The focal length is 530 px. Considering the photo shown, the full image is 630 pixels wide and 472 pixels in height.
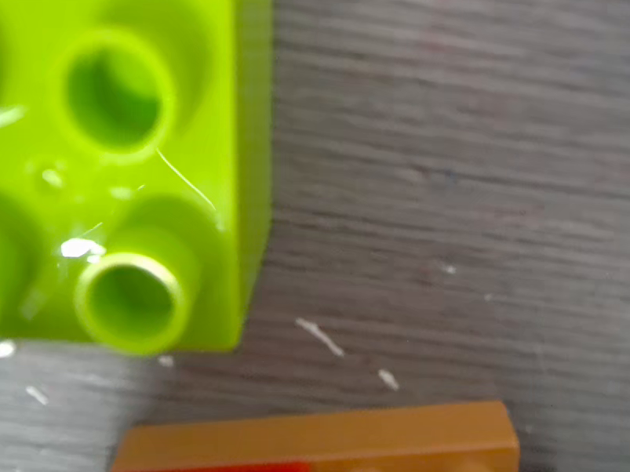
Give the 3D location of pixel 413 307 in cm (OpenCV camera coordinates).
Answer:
(1.5, 1.0, 7.9)

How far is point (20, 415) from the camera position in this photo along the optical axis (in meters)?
0.092

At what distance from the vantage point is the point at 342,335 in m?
0.082

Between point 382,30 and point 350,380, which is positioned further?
point 350,380

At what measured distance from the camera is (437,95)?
0.066 meters

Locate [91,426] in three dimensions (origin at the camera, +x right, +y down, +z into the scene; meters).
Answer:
(-0.036, 0.029, 0.092)

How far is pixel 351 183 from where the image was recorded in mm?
72

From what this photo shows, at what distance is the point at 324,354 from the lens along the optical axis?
0.083 meters

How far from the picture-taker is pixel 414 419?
0.271ft

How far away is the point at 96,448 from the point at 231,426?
0.082ft

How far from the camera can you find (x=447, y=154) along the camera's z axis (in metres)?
0.069

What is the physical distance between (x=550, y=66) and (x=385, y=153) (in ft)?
0.076

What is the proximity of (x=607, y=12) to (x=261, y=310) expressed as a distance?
6.0cm

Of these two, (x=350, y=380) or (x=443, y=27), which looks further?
(x=350, y=380)

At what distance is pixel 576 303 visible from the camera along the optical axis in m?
0.076
